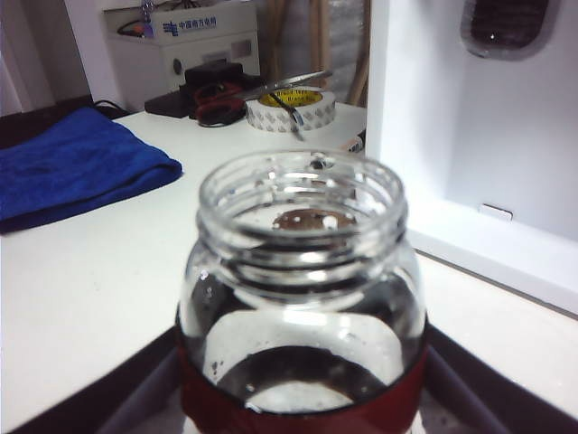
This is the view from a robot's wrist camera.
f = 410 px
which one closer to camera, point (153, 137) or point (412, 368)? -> Point (412, 368)
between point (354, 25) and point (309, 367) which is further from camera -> Point (354, 25)
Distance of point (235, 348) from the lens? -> About 8.3 cm
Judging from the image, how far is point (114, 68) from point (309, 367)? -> About 215.5 cm
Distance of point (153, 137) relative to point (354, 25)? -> About 186.6 cm
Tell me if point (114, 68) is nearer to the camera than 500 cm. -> Yes
